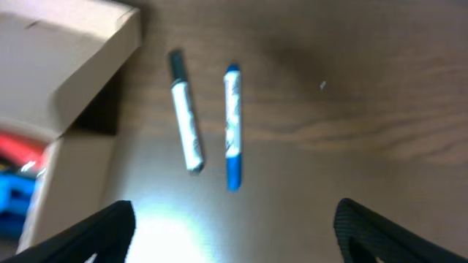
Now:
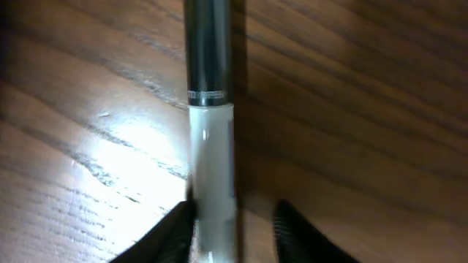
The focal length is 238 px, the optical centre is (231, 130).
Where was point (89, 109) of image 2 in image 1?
[149, 101]
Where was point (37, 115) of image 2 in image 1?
[133, 108]
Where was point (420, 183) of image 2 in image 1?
[262, 92]
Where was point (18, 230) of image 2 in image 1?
[130, 155]
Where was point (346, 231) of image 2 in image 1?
[247, 117]
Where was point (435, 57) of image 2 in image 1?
[246, 54]
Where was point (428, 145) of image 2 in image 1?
[258, 79]
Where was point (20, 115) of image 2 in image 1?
[128, 110]
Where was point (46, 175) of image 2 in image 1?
[138, 129]
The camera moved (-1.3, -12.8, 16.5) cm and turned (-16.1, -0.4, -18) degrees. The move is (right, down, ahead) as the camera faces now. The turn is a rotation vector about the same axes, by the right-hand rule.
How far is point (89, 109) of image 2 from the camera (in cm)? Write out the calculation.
Match in image 1: (149, 101)
Lens distortion: small
With the camera's turn undone = (149, 101) rotated by (16.1, 0.4, 18) degrees = (168, 3)
Disparity in y = 3 − 109 = -106 px
Pixels from centre = 3 − 130 = -127 px
Depth = (focal length × move down − pixels from centre × move ahead) ÷ disparity = (238 × (-12.8) − (-127) × 16.5) ÷ (-106) = (-3046.4 − (-2095.5)) ÷ (-106) = -950.9 ÷ (-106) = 9.0 cm
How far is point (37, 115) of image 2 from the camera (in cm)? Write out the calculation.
Match in image 1: (133, 108)
Lens distortion: small
With the camera's turn undone = (133, 108) rotated by (16.1, 0.4, 18) degrees = (150, 5)
Disparity in x = 150 − 37 = 113 px
Pixels from centre = 150 − 231 = -81 px
Depth = (focal length × move right − pixels from centre × move ahead) ÷ disparity = (238 × (-1.3) − (-81) × 16.5) ÷ 113 = (-309.4 − (-1336.5)) ÷ 113 = 1027.1 ÷ 113 = 9.1 cm
